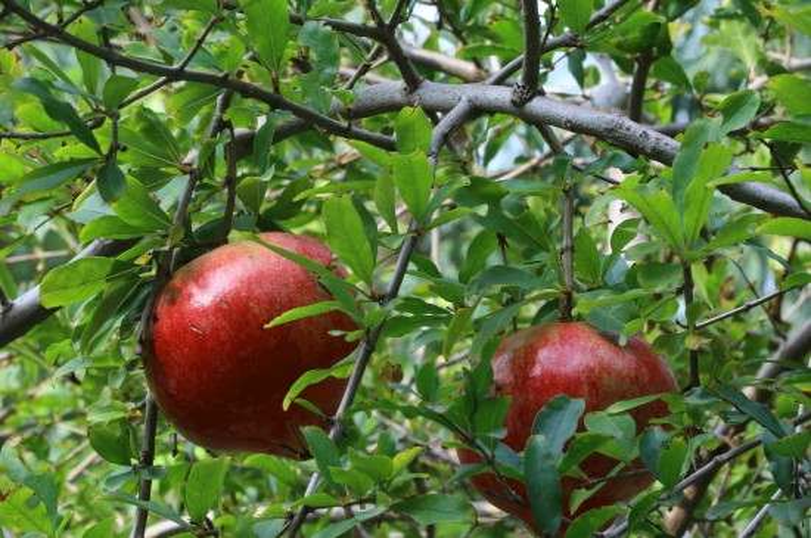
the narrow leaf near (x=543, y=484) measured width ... 0.012 m.
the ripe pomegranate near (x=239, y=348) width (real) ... 0.093 m.
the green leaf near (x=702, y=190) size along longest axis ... 0.041 m.
